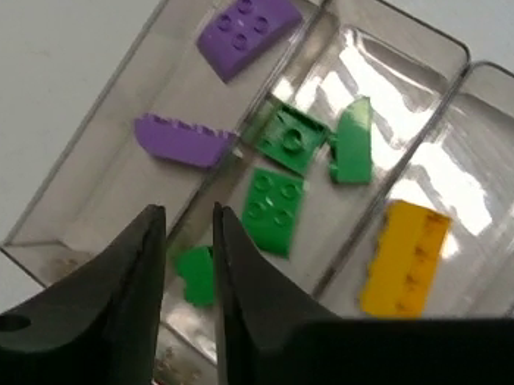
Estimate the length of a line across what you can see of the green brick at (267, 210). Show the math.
Real span ≈ 3.0 cm
Edges: (246, 205), (296, 217)
Span in pixels = √((296 - 246)² + (217 - 205)²) = 51 px
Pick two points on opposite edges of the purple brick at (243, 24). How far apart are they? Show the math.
Real span ≈ 3.4 cm
Edges: (229, 7), (264, 50)
Span in pixels = √((264 - 229)² + (50 - 7)²) = 55 px
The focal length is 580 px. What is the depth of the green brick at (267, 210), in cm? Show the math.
Distance from the camera = focal length × real span / span in pixels = 580 × 3.0 / 51 = 34.1 cm
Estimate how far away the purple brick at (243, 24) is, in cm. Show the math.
Distance from the camera = focal length × real span / span in pixels = 580 × 3.4 / 55 = 35.9 cm
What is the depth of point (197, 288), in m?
0.327
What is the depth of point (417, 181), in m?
0.337
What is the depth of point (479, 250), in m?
0.325
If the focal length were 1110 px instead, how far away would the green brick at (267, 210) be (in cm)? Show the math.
Distance from the camera = focal length × real span / span in pixels = 1110 × 3.0 / 51 = 65.3 cm
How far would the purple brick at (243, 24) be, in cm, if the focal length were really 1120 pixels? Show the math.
Distance from the camera = focal length × real span / span in pixels = 1120 × 3.4 / 55 = 69.2 cm
